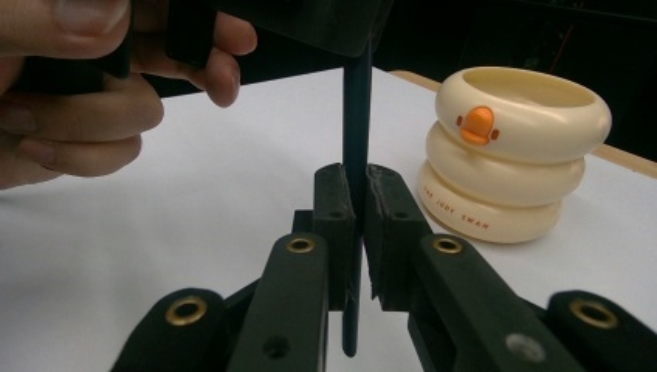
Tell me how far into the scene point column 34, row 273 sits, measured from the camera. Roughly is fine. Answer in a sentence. Along the camera's viewing axis, point column 34, row 273 is 8 in out.
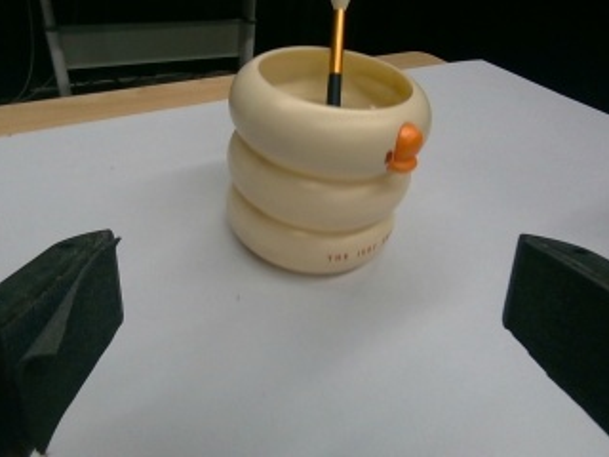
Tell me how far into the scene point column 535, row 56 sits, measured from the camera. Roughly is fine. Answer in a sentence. Along the camera's viewing axis, point column 535, row 56 is 43 in out.
